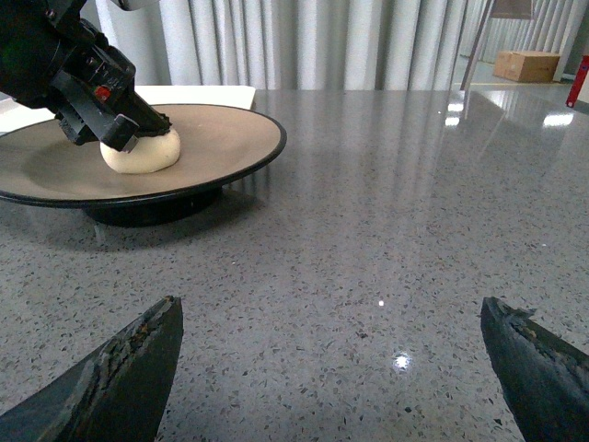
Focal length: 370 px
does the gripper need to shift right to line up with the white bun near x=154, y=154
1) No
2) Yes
1
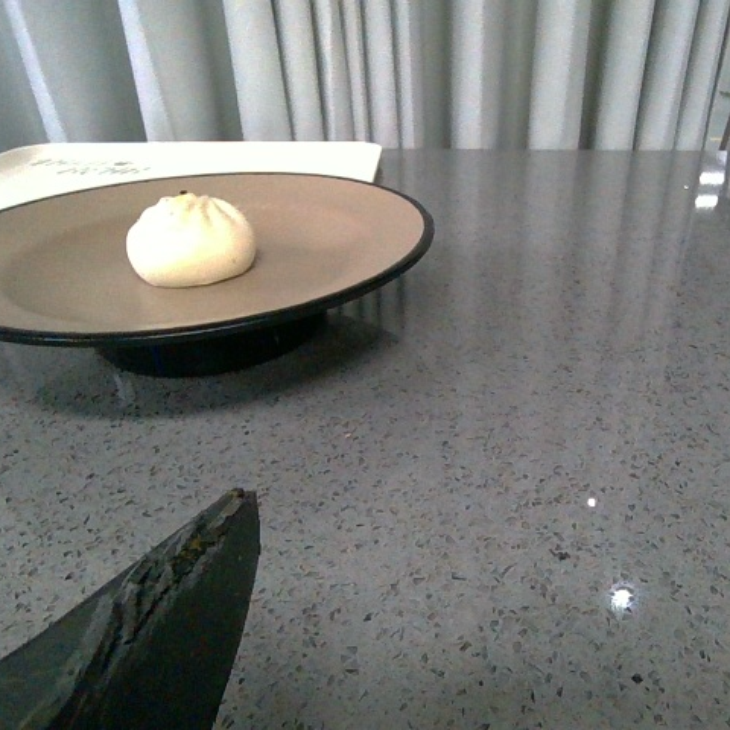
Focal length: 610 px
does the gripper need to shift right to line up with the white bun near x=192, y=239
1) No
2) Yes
1
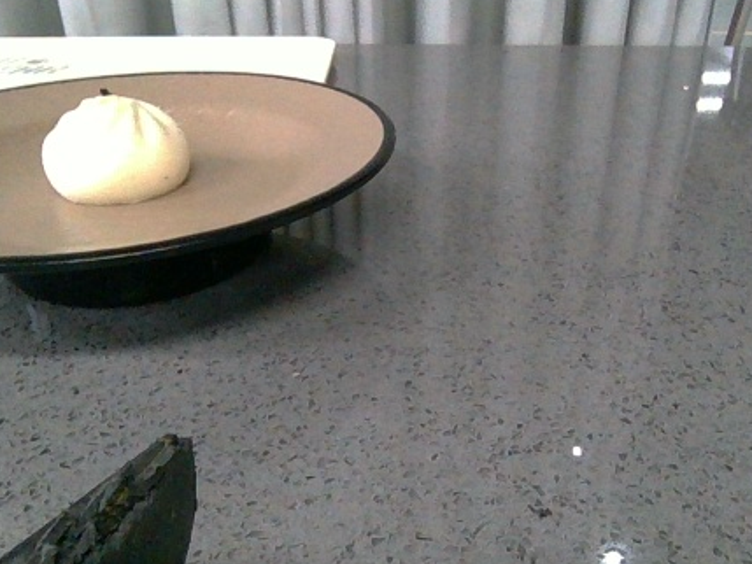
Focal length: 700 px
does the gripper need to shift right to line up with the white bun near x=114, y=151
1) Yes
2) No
2
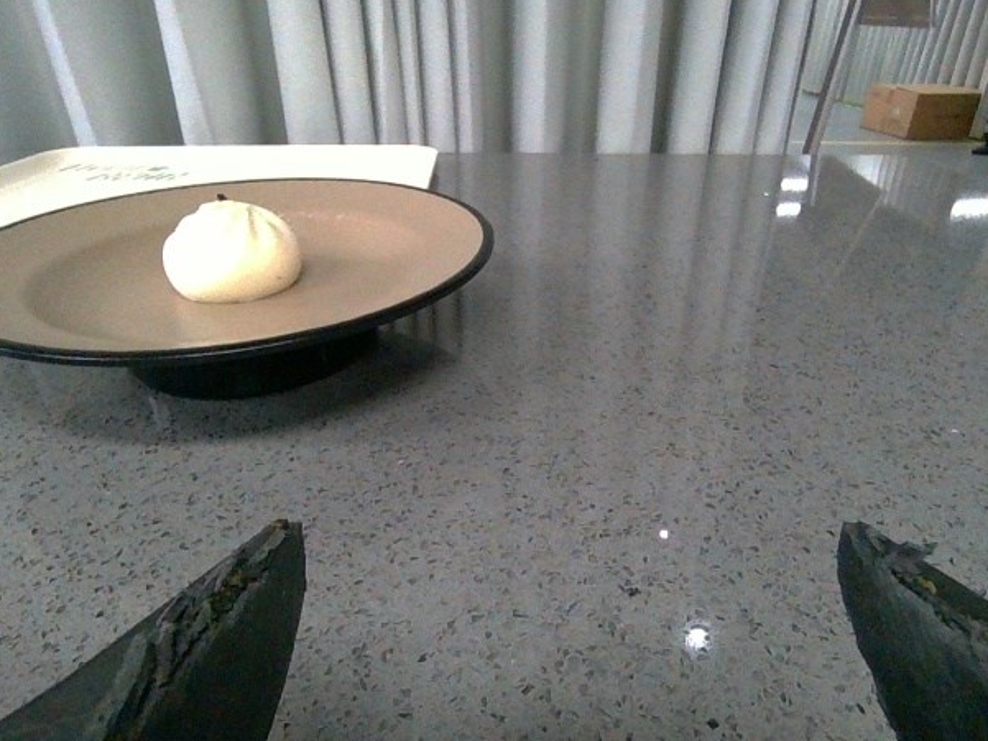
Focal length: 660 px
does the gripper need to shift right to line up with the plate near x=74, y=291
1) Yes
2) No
2
